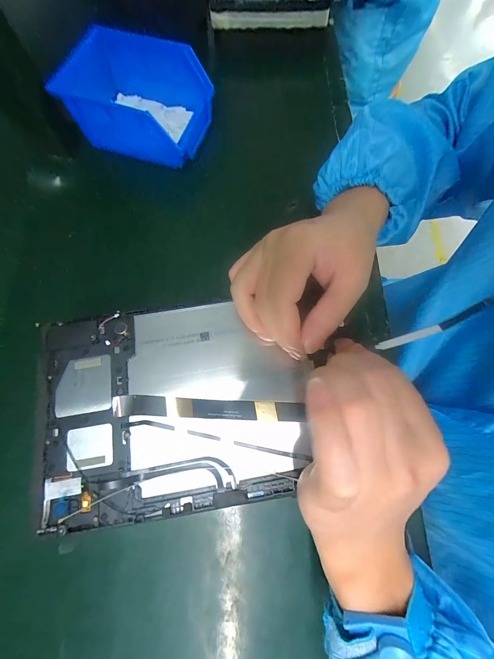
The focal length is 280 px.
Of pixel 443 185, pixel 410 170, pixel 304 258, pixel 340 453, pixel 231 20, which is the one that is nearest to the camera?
pixel 340 453

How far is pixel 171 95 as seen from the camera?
34.7 centimetres

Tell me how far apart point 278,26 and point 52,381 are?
50.2cm

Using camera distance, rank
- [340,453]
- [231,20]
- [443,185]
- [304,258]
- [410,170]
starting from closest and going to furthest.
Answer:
1. [340,453]
2. [304,258]
3. [410,170]
4. [443,185]
5. [231,20]

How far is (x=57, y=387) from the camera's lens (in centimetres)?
21.3

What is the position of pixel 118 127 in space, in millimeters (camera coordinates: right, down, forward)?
(-139, -218, 303)

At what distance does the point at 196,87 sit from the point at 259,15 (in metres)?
0.141

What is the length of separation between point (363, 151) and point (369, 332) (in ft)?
0.523

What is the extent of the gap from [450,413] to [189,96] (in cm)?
43.7

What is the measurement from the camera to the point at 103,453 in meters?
0.199

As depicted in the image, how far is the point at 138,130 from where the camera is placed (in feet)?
0.972

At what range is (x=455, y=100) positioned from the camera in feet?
0.860

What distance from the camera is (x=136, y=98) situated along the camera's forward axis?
356 mm

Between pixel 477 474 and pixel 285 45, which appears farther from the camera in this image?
pixel 285 45

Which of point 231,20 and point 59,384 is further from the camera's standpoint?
point 231,20

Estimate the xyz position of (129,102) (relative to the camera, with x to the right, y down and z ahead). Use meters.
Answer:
(-0.150, -0.291, 0.359)

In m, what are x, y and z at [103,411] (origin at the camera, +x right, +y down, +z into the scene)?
(-0.107, 0.061, 0.208)

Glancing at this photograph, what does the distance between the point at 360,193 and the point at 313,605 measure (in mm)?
326

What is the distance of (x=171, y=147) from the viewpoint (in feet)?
0.992

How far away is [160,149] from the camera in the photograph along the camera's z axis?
1.020ft

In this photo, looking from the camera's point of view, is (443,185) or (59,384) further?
(443,185)

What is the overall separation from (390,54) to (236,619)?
1014 mm

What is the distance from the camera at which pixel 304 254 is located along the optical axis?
170mm
